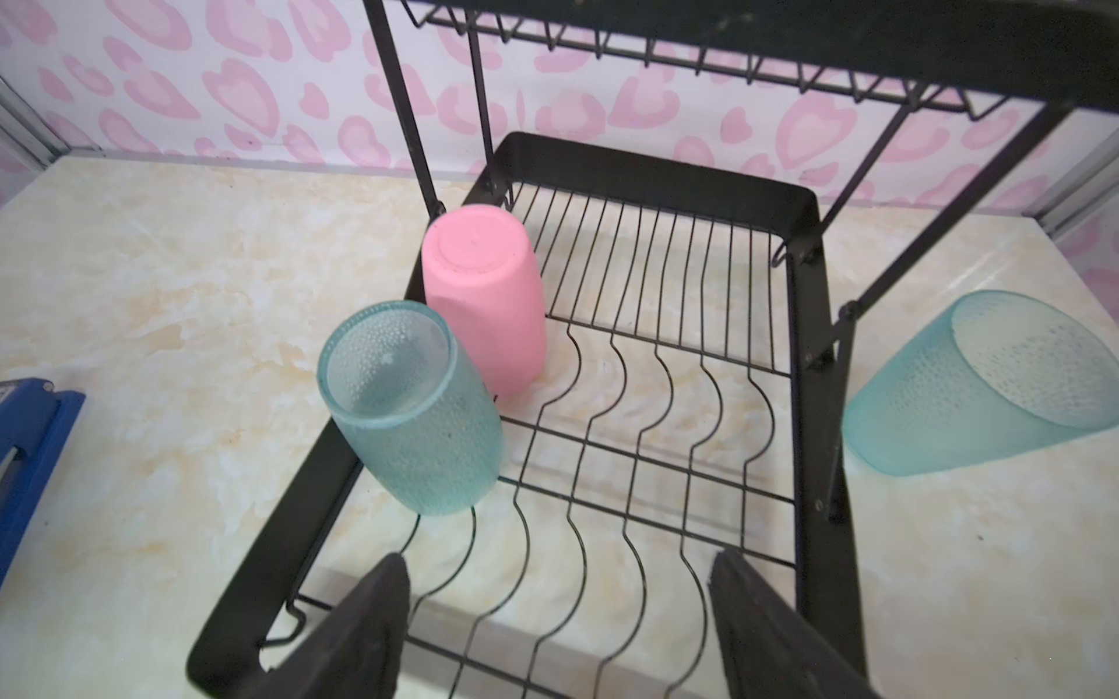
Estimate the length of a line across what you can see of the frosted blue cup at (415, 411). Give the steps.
Actual span ≈ 11.9 cm
Edges: (352, 316), (476, 501)
Span in the image = √((476 - 352)² + (501 - 316)²) = 223 px
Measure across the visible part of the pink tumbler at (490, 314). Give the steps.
Actual span ≈ 11.9 cm
Edges: (461, 207), (511, 392)
Span in the image = √((511 - 461)² + (392 - 207)²) = 192 px
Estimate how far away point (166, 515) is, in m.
0.26
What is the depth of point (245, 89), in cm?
42.0
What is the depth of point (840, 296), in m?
0.36
